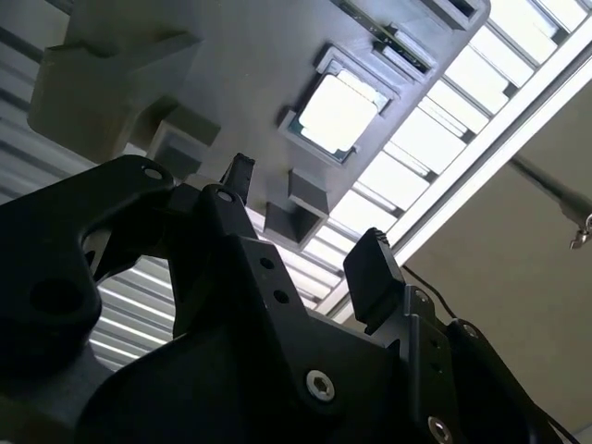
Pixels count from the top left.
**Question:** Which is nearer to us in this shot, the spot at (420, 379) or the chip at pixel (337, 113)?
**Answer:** The spot at (420, 379).

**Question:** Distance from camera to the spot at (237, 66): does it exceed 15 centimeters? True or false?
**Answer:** True.

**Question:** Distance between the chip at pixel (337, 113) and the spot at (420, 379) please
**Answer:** 19.5 centimeters.

